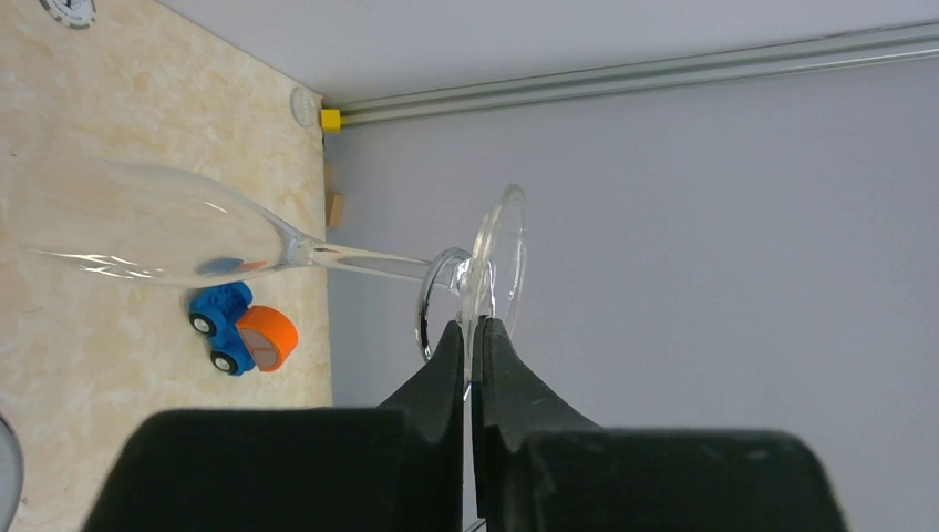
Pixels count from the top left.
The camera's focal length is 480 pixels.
Question: Planning a pinch grasp on the toy car located at (x=253, y=337): how wide is it? Use cm. Roughly is fine. Number only.
Answer: 10

Question: How far is the toy car located at (x=253, y=337) from where the picture was taken? Use cm. Roughly is fine. Number only.
Answer: 46

